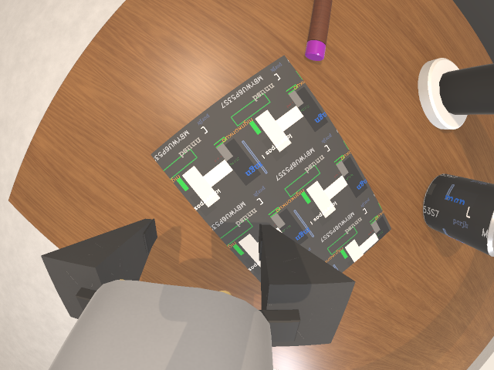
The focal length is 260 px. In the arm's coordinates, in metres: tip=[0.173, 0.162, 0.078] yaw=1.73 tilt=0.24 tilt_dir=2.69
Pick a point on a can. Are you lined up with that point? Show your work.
Can: at (461, 210)
Where the gripper would land: (208, 201)
Gap right in the image ≈ 0.253 m
Gap up in the image ≈ -0.002 m
Image right, in the arm's axes = (cos(yaw), sin(yaw)) = (cos(1.73), sin(1.73)) = (-0.159, 0.987)
Image up, in the arm's axes = (-sin(yaw), cos(yaw)) = (-0.987, -0.159)
Move = gap right × image right + gap up × image up = 0.253 × (-0.159, 0.987) + (-0.002) × (-0.987, -0.159) = (-0.038, 0.250) m
New position = tip + move = (0.173, 0.162) + (-0.038, 0.250) = (0.135, 0.412) m
Length of the move = √((-0.038)² + 0.250²) = 0.253 m
Lined up (within 0.02 m)? 0.253 ≥ 0.02, so no
